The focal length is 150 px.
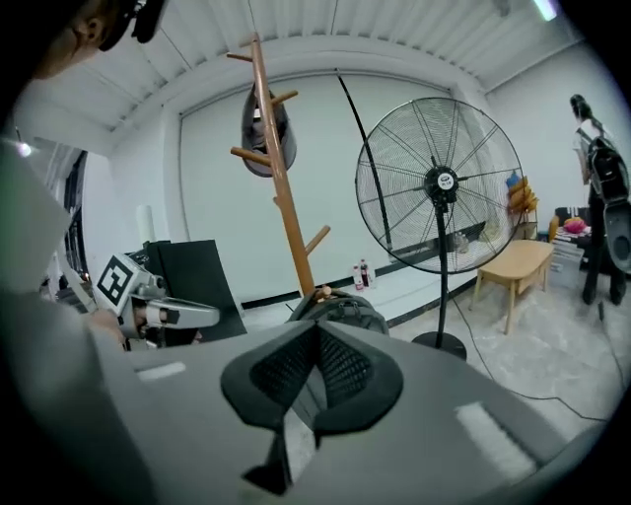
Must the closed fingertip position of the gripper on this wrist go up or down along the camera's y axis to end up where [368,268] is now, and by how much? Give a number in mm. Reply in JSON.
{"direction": "down", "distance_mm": 109}

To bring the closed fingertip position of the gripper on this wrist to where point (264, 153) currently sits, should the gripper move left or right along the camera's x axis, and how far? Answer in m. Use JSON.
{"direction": "left", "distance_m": 0.125}

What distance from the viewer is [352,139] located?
1.14m

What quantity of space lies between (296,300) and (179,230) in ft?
4.14

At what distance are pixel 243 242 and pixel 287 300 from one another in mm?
654

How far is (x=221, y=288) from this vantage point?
0.65 metres

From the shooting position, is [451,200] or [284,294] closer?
[451,200]

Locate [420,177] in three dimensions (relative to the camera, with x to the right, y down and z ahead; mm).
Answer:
(467, -328, 556)

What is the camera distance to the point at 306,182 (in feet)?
3.80

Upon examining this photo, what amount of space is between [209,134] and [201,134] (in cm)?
10.2

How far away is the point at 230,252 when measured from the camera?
1182 millimetres

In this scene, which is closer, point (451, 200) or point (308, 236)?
point (451, 200)

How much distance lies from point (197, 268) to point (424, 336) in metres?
1.46

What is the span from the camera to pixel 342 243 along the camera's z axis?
48.45 inches

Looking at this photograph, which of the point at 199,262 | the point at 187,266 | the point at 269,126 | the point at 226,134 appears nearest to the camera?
the point at 269,126

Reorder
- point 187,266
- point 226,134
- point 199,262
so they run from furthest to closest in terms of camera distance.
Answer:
point 226,134 → point 199,262 → point 187,266

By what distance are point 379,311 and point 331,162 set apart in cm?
129.1

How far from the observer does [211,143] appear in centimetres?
104.5

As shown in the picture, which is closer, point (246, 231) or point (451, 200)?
point (451, 200)

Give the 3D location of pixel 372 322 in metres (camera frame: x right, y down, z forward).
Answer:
(0.131, 0.173, 0.322)

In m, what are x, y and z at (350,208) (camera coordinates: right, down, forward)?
(0.278, -0.342, 1.206)

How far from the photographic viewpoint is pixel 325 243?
122.1 cm

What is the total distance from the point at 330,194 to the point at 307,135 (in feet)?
1.91

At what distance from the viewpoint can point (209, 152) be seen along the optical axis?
1056 mm

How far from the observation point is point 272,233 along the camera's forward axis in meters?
1.19

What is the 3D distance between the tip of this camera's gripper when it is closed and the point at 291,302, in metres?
1.26

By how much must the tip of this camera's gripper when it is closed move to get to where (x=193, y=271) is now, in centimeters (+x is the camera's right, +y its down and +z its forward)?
(-48.8, 3.7, 38.6)
